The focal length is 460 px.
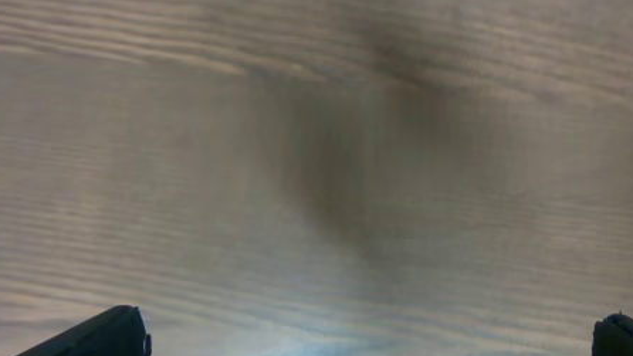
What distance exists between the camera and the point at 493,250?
309 millimetres

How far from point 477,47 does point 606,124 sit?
0.114 m

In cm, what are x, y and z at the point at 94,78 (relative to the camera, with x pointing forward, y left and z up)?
(36.3, 16.3, 7.4)

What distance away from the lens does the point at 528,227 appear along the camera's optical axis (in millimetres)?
311

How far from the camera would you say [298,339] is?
308 millimetres

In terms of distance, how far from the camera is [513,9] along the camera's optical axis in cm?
35.0

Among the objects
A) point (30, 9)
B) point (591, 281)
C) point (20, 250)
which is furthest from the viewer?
point (30, 9)

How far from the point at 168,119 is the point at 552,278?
29.6 centimetres

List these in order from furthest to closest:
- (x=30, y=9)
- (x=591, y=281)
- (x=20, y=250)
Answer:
(x=30, y=9)
(x=20, y=250)
(x=591, y=281)

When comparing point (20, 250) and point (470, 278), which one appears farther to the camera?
point (20, 250)

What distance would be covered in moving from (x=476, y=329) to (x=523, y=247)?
0.066 m

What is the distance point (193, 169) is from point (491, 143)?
0.709ft

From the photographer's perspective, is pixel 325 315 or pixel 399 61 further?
pixel 399 61

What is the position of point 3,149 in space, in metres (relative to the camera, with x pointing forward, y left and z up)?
(0.355, 0.221, 0.020)

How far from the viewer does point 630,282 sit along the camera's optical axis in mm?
296

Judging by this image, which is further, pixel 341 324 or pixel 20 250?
pixel 20 250

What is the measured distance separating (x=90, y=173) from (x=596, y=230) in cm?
36.2

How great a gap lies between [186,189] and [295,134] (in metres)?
0.086

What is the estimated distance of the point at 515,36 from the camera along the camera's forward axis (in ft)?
1.130

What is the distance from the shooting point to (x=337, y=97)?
344mm

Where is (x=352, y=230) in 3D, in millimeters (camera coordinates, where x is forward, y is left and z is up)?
(321, -26, -36)

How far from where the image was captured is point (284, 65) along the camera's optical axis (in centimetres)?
35.3

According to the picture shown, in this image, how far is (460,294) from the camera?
304 mm
